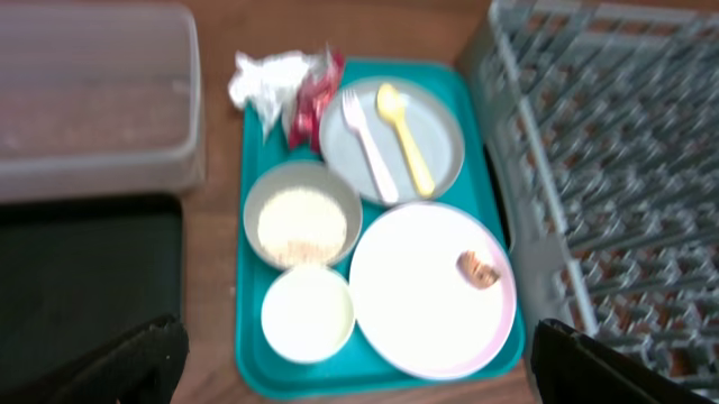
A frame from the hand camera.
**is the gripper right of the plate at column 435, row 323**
No

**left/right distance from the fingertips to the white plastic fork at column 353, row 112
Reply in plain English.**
I'd say 1.0 centimeters left.

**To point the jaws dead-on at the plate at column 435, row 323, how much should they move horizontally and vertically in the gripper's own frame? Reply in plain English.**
Go 8.1 centimeters right and 21.8 centimeters down.

